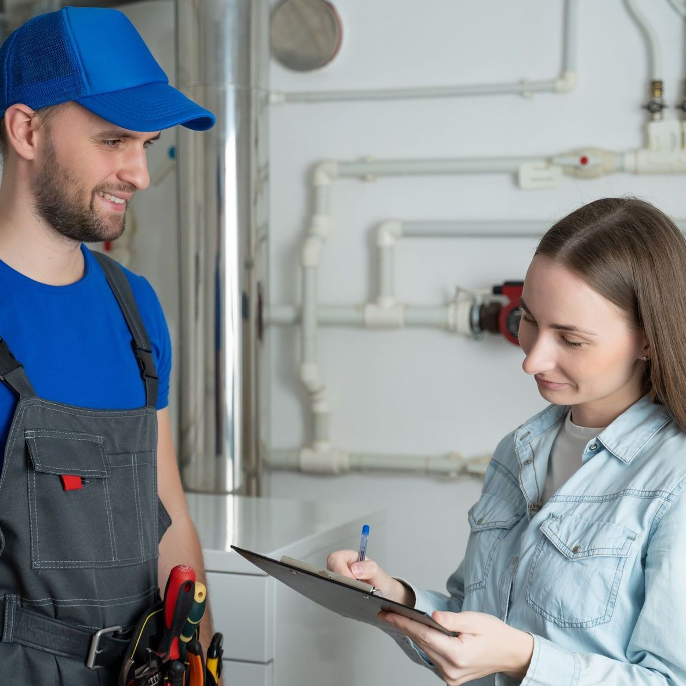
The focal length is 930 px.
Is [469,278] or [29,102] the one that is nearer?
[29,102]

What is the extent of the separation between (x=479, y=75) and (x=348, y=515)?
3.74 feet

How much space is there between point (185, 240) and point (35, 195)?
1088 millimetres

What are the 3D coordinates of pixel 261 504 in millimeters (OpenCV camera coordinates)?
(-179, 356, 2036)

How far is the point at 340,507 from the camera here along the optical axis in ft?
6.57

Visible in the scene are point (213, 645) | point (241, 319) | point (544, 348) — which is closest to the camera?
point (544, 348)

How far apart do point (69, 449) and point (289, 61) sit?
1.59 metres

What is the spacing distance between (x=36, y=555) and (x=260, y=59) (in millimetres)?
1499

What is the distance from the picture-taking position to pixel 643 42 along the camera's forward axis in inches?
85.9

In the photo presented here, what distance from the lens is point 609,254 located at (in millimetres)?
1032

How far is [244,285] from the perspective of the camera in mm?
2217

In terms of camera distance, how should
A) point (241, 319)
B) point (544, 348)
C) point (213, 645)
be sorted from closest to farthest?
1. point (544, 348)
2. point (213, 645)
3. point (241, 319)

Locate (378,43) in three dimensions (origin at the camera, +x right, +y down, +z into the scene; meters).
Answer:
(0.09, -0.77, 2.37)

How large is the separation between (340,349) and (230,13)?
877 mm

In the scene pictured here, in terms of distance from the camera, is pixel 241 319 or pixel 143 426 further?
pixel 241 319

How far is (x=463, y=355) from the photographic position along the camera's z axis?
234cm

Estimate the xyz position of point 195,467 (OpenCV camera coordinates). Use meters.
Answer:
(-0.36, 0.30, 2.23)

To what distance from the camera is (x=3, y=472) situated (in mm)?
1032

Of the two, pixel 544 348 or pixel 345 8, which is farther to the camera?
pixel 345 8

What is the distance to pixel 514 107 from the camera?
2.28 metres

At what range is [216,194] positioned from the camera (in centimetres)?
218

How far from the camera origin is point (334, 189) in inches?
95.4

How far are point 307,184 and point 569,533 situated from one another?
1604mm
